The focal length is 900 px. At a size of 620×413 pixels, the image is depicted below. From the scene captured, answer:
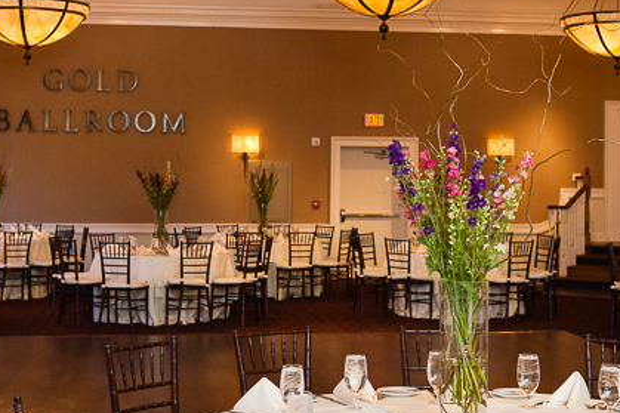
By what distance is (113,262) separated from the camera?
9864 mm

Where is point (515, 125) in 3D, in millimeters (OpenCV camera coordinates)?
(3339, -1324, 14557)

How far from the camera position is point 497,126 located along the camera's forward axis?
14509mm

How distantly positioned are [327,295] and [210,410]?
23.2 ft

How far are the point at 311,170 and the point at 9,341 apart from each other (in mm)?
6441

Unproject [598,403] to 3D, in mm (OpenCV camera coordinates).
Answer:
(1072, 730, 3374)

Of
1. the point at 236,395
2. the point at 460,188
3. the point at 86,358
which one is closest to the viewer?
the point at 460,188

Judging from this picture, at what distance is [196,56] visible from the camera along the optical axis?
1395cm

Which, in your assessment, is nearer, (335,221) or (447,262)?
(447,262)

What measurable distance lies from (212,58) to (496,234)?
38.2ft

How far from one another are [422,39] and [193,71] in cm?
369

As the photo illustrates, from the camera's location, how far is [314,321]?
10.4m

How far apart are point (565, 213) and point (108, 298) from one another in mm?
7398

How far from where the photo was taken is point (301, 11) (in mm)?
13951

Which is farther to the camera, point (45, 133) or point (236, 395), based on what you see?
point (45, 133)

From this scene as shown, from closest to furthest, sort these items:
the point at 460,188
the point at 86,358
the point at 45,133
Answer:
1. the point at 460,188
2. the point at 86,358
3. the point at 45,133

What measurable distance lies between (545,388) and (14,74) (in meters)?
9.92

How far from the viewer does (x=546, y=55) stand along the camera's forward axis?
14367 millimetres

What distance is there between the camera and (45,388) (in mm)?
6755

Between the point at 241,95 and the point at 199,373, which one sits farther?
the point at 241,95

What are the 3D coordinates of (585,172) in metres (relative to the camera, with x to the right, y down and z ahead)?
(4.46, -0.55, 14.55)

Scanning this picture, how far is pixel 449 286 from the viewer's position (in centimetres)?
282

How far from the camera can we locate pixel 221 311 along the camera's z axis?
1074cm
